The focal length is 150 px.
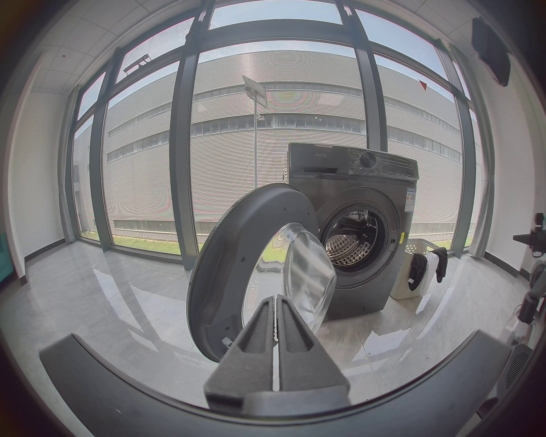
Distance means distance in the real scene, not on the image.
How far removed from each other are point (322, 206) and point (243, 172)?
0.74 meters

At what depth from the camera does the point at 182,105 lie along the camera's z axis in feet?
2.80

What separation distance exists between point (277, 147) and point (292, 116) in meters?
0.26

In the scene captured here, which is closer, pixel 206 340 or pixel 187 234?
pixel 206 340

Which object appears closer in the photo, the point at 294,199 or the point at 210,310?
the point at 210,310

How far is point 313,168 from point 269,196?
296 mm

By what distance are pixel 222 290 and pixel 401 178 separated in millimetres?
709

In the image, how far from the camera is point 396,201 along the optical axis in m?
0.50

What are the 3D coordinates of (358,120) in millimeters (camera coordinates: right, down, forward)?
(663, -758, 909)

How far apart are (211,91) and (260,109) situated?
47.1cm

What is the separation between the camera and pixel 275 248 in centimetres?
26.9

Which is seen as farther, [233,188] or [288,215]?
[233,188]

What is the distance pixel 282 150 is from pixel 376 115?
28.94 inches

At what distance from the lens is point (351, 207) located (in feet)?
1.68

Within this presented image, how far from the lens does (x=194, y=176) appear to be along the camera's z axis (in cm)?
109.0

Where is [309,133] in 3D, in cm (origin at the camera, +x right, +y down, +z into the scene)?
(27.1, -61.8, 96.3)

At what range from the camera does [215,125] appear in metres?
0.99

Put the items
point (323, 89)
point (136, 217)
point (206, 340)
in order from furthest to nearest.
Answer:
point (136, 217)
point (323, 89)
point (206, 340)

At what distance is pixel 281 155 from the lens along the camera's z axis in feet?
3.32

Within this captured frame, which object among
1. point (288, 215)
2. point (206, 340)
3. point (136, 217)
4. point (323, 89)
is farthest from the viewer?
point (136, 217)

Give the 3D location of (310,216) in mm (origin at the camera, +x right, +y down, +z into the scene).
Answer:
(103, -7, 398)

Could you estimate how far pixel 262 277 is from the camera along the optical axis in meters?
0.24

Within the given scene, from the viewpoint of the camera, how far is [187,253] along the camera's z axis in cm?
109.7
